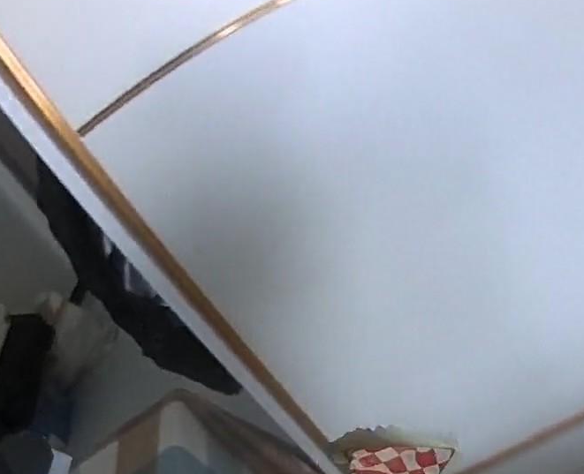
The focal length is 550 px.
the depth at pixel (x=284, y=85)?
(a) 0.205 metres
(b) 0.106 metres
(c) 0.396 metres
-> c
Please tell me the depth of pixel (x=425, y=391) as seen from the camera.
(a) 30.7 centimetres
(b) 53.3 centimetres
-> b
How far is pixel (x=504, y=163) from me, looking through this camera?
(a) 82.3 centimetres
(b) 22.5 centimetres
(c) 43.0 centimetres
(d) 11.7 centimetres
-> c
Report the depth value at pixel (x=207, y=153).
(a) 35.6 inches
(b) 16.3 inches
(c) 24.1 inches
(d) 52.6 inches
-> b
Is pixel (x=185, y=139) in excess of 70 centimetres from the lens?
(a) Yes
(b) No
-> b
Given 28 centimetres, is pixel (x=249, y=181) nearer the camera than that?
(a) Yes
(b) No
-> b
